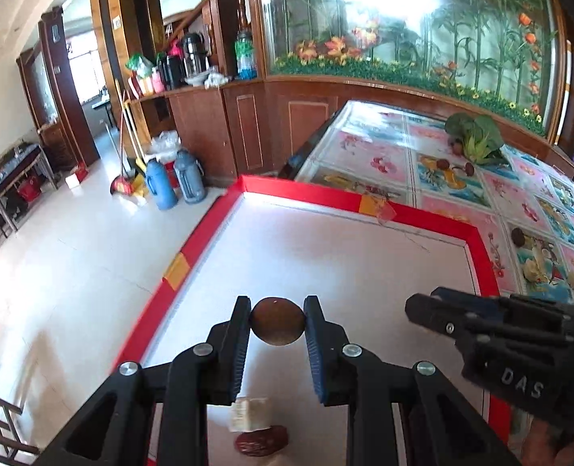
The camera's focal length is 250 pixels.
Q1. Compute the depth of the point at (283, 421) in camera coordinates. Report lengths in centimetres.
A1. The camera is 11.6 centimetres from the point at (283, 421).

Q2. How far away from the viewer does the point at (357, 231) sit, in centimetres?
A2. Around 22.9 centimetres.

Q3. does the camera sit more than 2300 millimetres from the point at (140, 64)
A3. no

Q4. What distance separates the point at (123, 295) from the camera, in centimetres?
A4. The camera is 104.8 centimetres from the point at (123, 295).

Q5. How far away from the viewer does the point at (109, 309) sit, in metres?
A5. Depth: 0.979 metres.

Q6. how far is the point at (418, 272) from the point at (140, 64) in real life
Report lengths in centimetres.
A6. They're about 187.1 centimetres apart.

